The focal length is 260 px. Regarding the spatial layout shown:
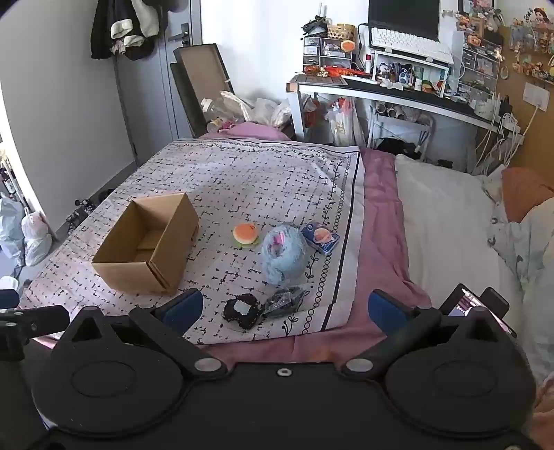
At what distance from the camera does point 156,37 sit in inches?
43.96

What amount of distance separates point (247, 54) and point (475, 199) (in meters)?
1.26

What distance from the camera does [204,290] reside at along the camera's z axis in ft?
1.44

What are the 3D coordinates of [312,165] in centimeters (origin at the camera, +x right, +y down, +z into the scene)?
(8.2, -18.8, 76.2)

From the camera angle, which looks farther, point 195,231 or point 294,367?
point 195,231

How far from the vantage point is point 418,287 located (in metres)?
0.41

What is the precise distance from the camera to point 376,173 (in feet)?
2.38

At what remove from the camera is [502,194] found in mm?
589

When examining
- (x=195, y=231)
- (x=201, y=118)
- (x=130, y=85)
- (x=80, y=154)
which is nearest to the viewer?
(x=195, y=231)

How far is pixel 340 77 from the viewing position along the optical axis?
0.93 m

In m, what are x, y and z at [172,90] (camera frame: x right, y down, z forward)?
(-0.711, -0.875, 1.369)

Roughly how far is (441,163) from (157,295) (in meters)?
1.23

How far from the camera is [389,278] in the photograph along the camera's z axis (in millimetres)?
423

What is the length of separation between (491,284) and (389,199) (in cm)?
33.3

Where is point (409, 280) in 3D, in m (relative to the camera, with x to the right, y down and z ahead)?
(0.229, 0.096, 0.430)

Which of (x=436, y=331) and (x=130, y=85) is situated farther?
(x=130, y=85)

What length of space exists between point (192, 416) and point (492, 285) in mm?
630

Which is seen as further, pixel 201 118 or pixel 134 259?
pixel 201 118

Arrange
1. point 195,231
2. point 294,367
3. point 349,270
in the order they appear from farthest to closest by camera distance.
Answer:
point 195,231 > point 349,270 > point 294,367

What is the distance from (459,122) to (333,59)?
2.431 feet

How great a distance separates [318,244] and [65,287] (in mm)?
601

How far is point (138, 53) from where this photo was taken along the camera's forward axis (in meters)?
1.12

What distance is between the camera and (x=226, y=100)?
1060 millimetres
